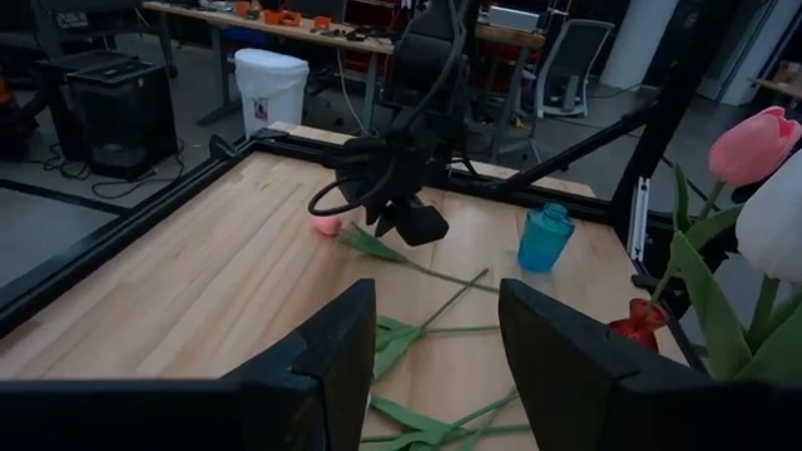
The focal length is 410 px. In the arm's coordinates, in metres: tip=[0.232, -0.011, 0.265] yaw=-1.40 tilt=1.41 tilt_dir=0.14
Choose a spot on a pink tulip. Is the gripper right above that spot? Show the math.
Pink tulip: at (749, 150)
Spot straight below the gripper: below the picture
Error right in the picture ≈ 0.199 m
Error up in the picture ≈ 0.152 m
Picture right, in the arm's axes = (cos(yaw), sin(yaw)) = (cos(-1.40), sin(-1.40)) = (0.170, -0.985)
Picture up, in the arm's axes = (-sin(yaw), cos(yaw)) = (0.985, 0.170)
Move = error right × picture right + error up × picture up = 0.199 × (0.170, -0.985) + 0.152 × (0.985, 0.170) = (0.184, -0.170) m
Goal = tip + move = (0.232, -0.011) + (0.184, -0.170) = (0.416, -0.181) m
Length of the move = √(0.184² + (-0.170)²) = 0.251 m
Lined up (within 0.02 m)? 0.251 ≥ 0.02, so no
